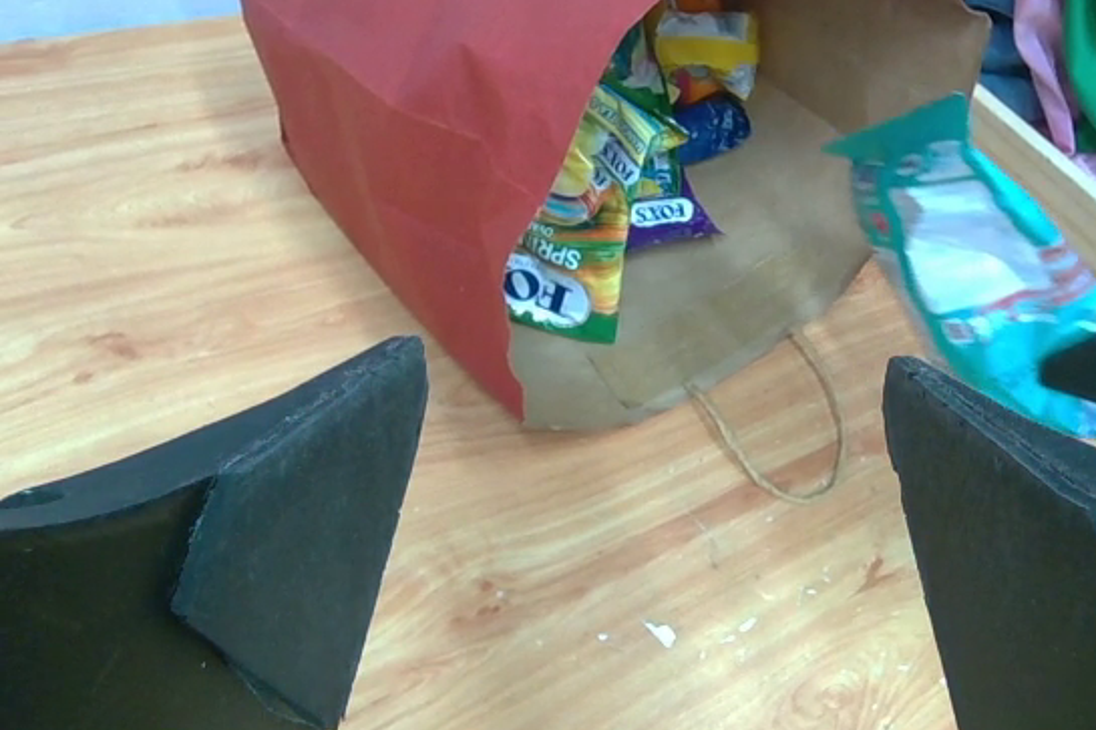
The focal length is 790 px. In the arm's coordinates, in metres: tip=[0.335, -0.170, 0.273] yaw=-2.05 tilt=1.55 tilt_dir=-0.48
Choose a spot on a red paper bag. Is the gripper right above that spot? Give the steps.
Red paper bag: pixel (443, 41)
Where the gripper would land: (546, 664)
Gap right in the image ≈ -0.074 m
Gap up in the image ≈ 0.178 m
Image right, in the arm's axes = (cos(yaw), sin(yaw)) = (cos(-2.05), sin(-2.05)) = (-0.461, -0.887)
Image up, in the arm's axes = (-sin(yaw), cos(yaw)) = (0.887, -0.461)
Move = gap right × image right + gap up × image up = -0.074 × (-0.461, -0.887) + 0.178 × (0.887, -0.461) = (0.192, -0.016) m
Goal = tip + move = (0.335, -0.170) + (0.192, -0.016) = (0.527, -0.186) m
Distance to move = √(0.192² + (-0.016)²) = 0.193 m
Lined up (within 0.02 m)? 0.193 ≥ 0.02, so no
